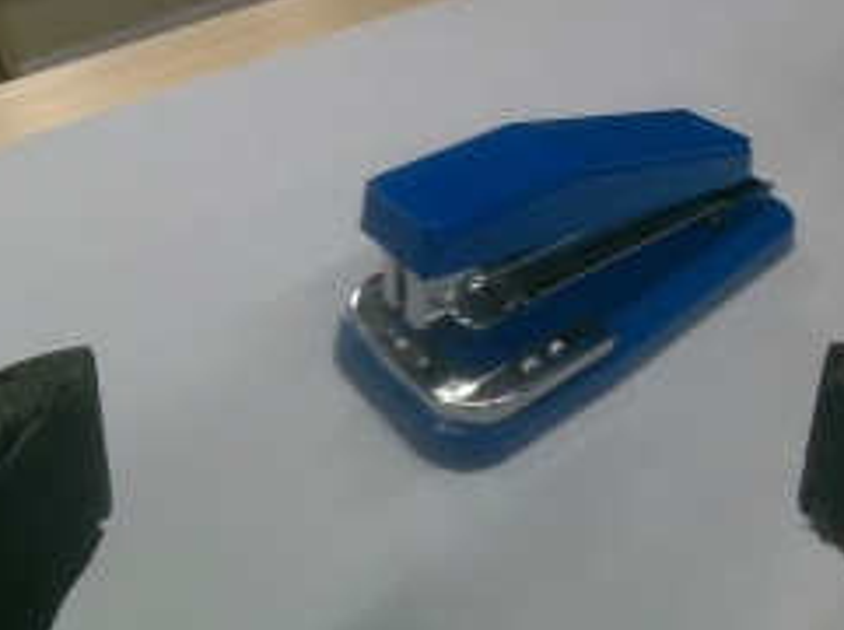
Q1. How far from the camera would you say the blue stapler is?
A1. 16.9 centimeters

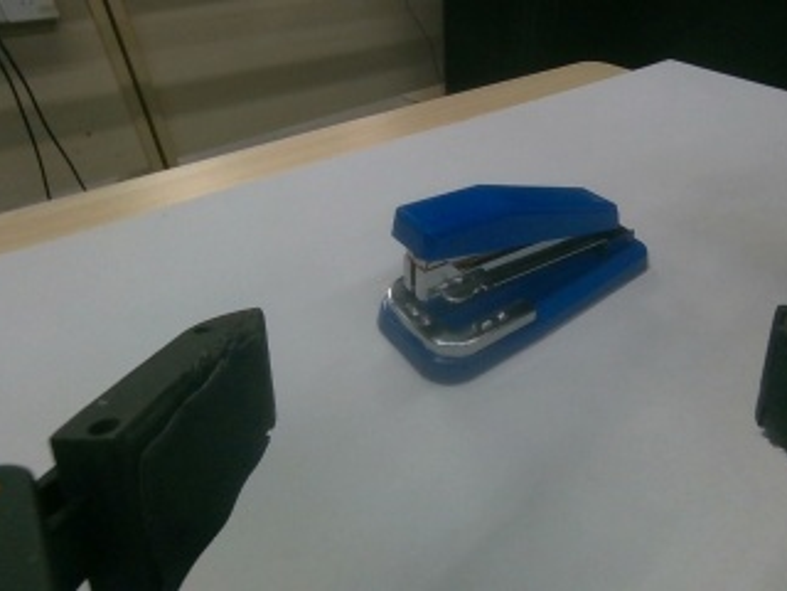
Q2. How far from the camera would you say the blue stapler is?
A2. 22.9 centimeters

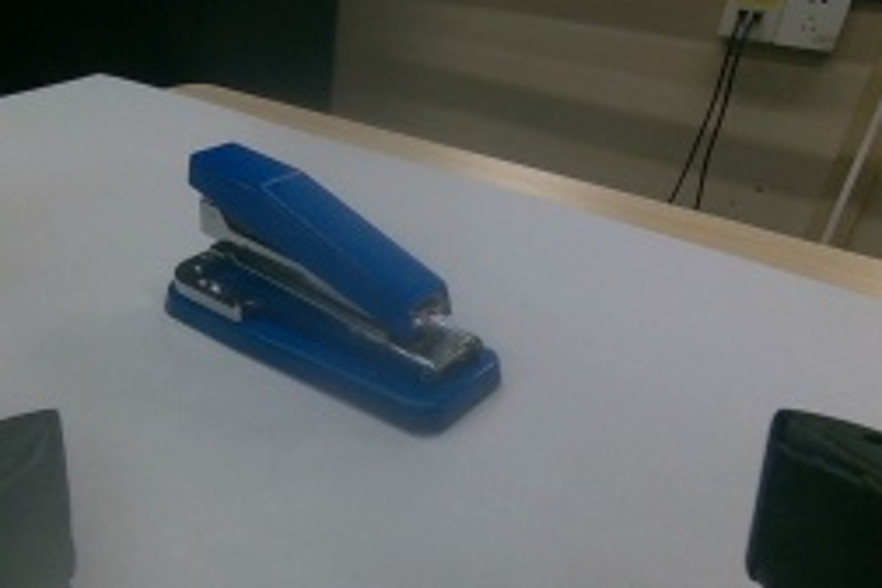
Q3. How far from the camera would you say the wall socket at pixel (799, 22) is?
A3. 118.1 centimeters

